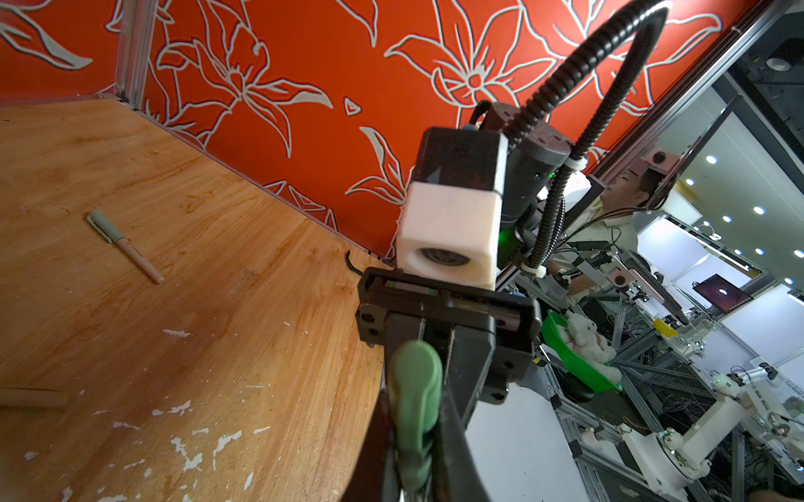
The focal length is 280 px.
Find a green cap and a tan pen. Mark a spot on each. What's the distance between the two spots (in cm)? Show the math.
Green cap: at (415, 390), depth ≈ 7.1 cm
Tan pen: at (130, 252), depth ≈ 38.6 cm
Offset in the image plane ≈ 38.3 cm
Depth offset = 38.6 - 7.1 = 31.5 cm
Total distance = sqrt(offset in the image plane^2 + depth offset^2) = sqrt(38.3^2 + 31.5^2) = 49.6 cm
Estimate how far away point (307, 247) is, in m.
0.617
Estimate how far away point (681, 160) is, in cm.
54.9
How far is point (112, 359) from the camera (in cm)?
30.3
